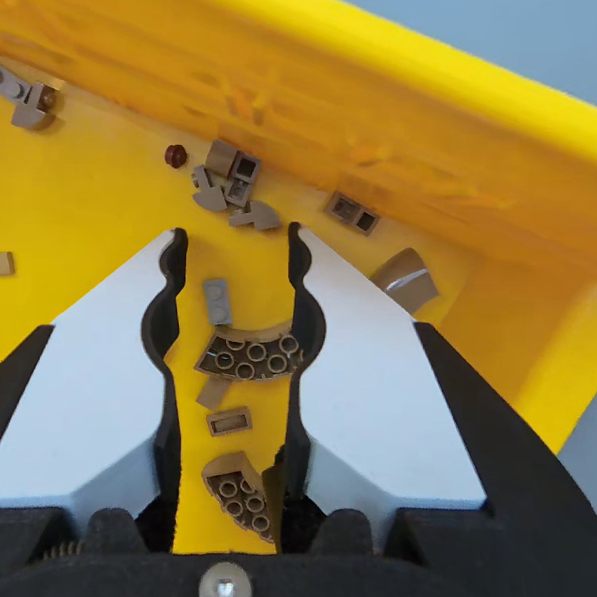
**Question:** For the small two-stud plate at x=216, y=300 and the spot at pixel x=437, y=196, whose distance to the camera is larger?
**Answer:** The small two-stud plate at x=216, y=300 is the more distant one.

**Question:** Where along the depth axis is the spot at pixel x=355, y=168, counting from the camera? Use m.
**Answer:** 0.106 m from the camera.

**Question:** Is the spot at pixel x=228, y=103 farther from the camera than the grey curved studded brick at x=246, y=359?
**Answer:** no

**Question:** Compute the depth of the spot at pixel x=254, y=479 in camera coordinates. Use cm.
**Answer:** Around 17.2 cm.

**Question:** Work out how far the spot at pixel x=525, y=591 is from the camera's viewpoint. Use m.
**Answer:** It's about 0.060 m away.

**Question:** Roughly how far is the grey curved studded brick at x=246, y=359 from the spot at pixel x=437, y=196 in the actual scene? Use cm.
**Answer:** Close to 8.6 cm.

